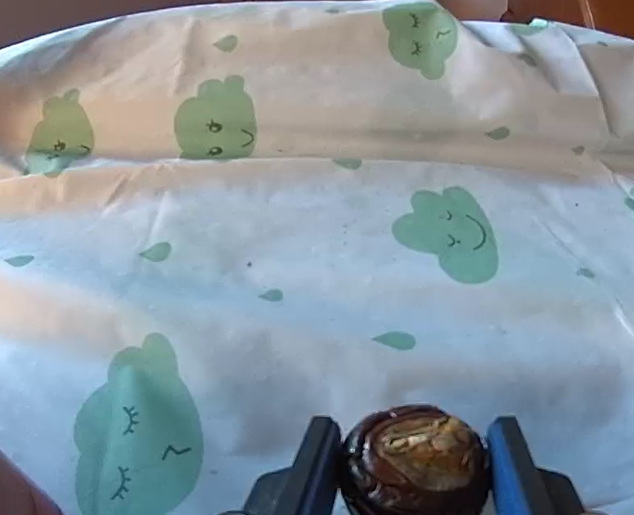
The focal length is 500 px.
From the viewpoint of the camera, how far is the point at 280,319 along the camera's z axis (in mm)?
172

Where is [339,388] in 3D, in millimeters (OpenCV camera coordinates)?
(6, 40, 149)

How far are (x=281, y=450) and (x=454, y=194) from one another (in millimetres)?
149

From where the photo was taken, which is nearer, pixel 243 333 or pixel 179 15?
pixel 243 333

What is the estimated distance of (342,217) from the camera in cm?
21.6

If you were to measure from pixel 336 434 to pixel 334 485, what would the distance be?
1.3 centimetres

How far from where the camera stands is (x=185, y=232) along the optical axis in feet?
0.684

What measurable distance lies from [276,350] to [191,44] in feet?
0.617

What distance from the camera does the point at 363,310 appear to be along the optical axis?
0.174m

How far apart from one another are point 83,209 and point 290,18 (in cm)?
15.2

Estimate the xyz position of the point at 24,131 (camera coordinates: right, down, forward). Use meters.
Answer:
(-0.171, -0.075, 0.248)

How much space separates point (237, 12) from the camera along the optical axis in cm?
26.9

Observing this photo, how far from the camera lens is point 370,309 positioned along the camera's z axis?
0.175 m

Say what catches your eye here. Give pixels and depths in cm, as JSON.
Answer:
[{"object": "cloud-print tablecloth", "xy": [345, 237], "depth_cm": 20.7}]

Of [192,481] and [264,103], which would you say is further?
[264,103]

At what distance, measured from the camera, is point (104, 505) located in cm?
12.1

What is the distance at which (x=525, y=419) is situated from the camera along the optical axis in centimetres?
13.8

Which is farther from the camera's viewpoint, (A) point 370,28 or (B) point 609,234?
(A) point 370,28
